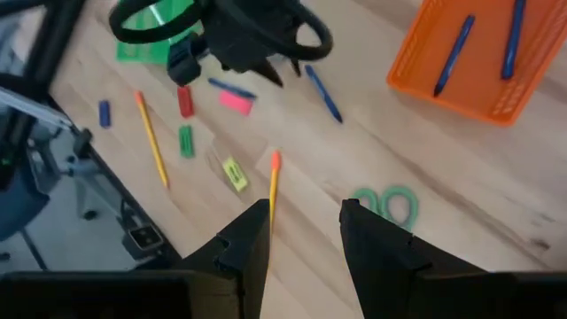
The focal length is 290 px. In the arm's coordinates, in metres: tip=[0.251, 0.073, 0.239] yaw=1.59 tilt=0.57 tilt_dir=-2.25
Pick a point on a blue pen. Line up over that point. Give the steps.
Blue pen: pixel (467, 26)
Where the gripper would land: (386, 177)
Offset right in the image ≈ 0.079 m
Offset up in the image ≈ 0.159 m
Image right, in the arm's axes = (cos(yaw), sin(yaw)) = (cos(1.59), sin(1.59)) = (-0.019, 1.000)
Image up, in the arm's axes = (-sin(yaw), cos(yaw)) = (-1.000, -0.019)
Move = offset right * image right + offset up * image up = 0.079 * (-0.019, 1.000) + 0.159 * (-1.000, -0.019) = (-0.161, 0.076) m
Goal = tip + move = (0.251, 0.073) + (-0.161, 0.076) = (0.090, 0.149) m
Length of the move = sqrt((-0.161)^2 + 0.076^2) = 0.178 m
Lined up to begin with (within 0.02 m)? 0.178 >= 0.02, so no
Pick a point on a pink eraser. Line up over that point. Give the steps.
Pink eraser: pixel (235, 102)
Where the gripper would land: (386, 177)
Offset right in the image ≈ -0.207 m
Offset up in the image ≈ 0.103 m
Image right, in the arm's axes = (cos(yaw), sin(yaw)) = (cos(1.59), sin(1.59)) = (-0.019, 1.000)
Image up, in the arm's axes = (-sin(yaw), cos(yaw)) = (-1.000, -0.019)
Move = offset right * image right + offset up * image up = -0.207 * (-0.019, 1.000) + 0.103 * (-1.000, -0.019) = (-0.099, -0.209) m
Goal = tip + move = (0.251, 0.073) + (-0.099, -0.209) = (0.152, -0.136) m
Length of the move = sqrt((-0.099)^2 + (-0.209)^2) = 0.231 m
Lined up to begin with (within 0.02 m)? 0.231 >= 0.02, so no
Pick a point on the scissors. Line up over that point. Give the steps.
Scissors: pixel (378, 205)
Where the gripper would land: (386, 177)
Offset right in the image ≈ -0.009 m
Offset up in the image ≈ -0.033 m
Image right, in the arm's axes = (cos(yaw), sin(yaw)) = (cos(1.59), sin(1.59)) = (-0.019, 1.000)
Image up, in the arm's axes = (-sin(yaw), cos(yaw)) = (-1.000, -0.019)
Move = offset right * image right + offset up * image up = -0.009 * (-0.019, 1.000) + (-0.033) * (-1.000, -0.019) = (0.033, -0.008) m
Goal = tip + move = (0.251, 0.073) + (0.033, -0.008) = (0.284, 0.065) m
Length of the move = sqrt(0.033^2 + (-0.008)^2) = 0.034 m
Lined up to begin with (within 0.02 m)? 0.034 >= 0.02, so no
